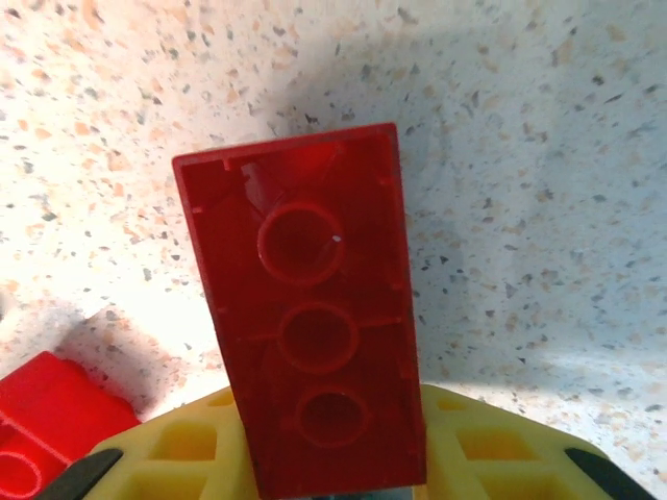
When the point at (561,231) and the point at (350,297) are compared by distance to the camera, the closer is the point at (350,297).
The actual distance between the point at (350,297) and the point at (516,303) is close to 2.0 inches.
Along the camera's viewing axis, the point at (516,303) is 3.8 inches out.
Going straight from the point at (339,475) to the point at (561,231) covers 2.7 inches.
